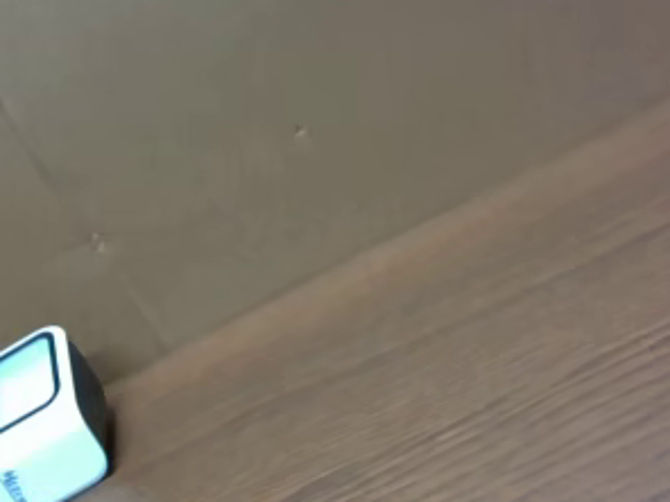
Question: Camera-to-surface at (44, 26) range?
Answer: 54.6 cm.

Question: Camera-to-surface at (127, 87) range?
Answer: 57.1 cm.

Question: Camera-to-surface at (372, 35) range?
Answer: 58.2 cm.

Question: Camera-to-surface at (234, 163) range?
Answer: 60.4 cm.

Question: Camera-to-surface at (392, 163) range?
Answer: 62.0 cm.

Question: Camera-to-surface at (641, 319) range?
Answer: 41.4 cm.

Question: Distance of the surface at (659, 154) from the lens?
Answer: 56.1 cm.

Question: Distance between the surface at (127, 87) and the surface at (372, 35) please
Answer: 19.2 cm.

